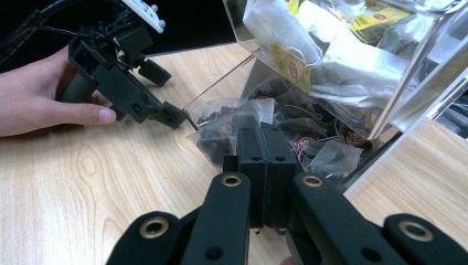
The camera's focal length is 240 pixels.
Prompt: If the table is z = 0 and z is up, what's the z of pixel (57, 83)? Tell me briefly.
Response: It's 5.3 centimetres up.

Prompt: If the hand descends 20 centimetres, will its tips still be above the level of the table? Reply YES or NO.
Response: NO.

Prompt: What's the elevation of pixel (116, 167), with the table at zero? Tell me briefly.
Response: Its height is 0.0 centimetres.

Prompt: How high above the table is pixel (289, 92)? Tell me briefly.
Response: It's 10.2 centimetres up.

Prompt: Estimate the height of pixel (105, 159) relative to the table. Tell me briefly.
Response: It's 0.0 centimetres up.

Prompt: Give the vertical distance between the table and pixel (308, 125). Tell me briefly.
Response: It's 9.9 centimetres up.

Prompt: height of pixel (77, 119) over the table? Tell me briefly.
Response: It's 3.2 centimetres up.

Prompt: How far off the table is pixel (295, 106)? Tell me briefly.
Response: It's 9.7 centimetres up.

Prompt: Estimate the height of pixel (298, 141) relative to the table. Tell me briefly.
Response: It's 8.8 centimetres up.

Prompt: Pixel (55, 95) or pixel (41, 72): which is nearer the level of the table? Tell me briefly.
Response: Pixel (55, 95) is lower.

